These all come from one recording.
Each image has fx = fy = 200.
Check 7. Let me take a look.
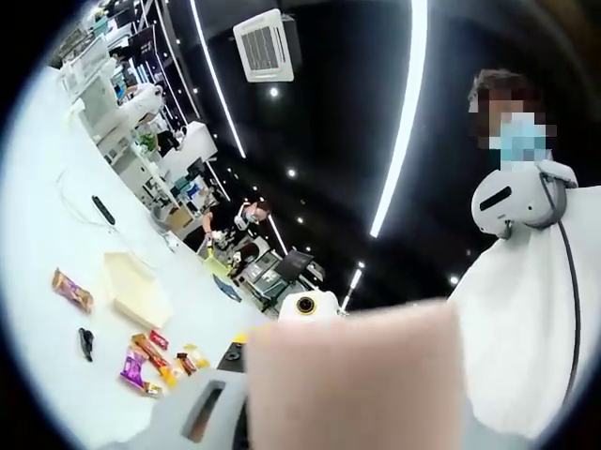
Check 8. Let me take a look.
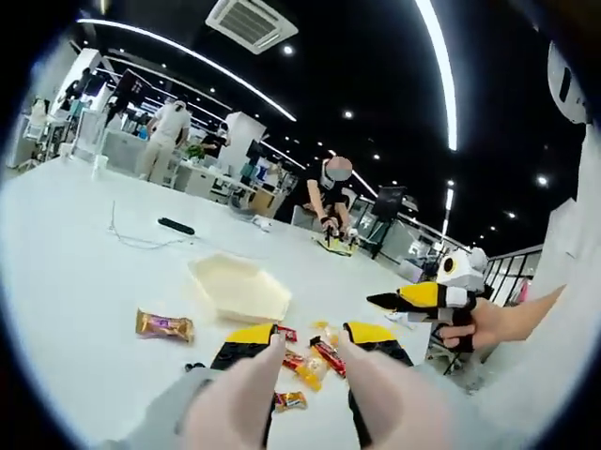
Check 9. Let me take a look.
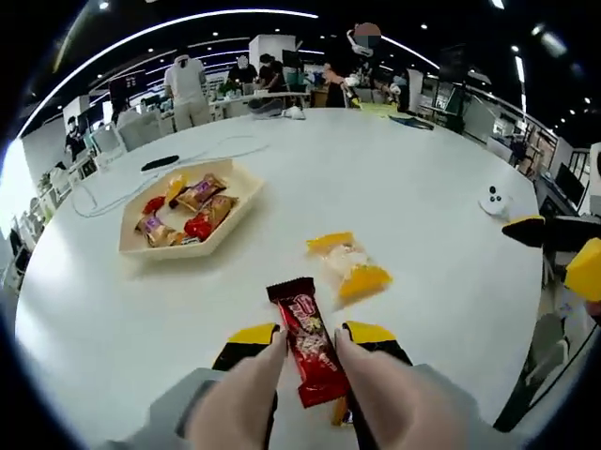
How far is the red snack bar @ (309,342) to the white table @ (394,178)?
30 cm

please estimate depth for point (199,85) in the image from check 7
328 cm

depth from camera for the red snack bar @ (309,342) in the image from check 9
11 cm

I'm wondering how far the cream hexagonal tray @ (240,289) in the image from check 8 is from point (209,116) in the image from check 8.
679 cm

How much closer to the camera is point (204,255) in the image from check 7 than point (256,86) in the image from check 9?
140 cm

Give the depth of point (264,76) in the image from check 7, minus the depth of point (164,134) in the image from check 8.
30 cm

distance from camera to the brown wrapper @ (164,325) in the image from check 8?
18 cm

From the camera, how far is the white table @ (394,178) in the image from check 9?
32 cm

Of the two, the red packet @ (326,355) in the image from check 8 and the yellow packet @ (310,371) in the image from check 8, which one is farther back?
The red packet

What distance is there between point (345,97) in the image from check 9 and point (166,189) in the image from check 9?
125 cm

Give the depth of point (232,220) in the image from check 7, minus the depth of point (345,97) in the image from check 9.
62 cm

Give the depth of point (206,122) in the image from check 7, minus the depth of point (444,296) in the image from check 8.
430 cm

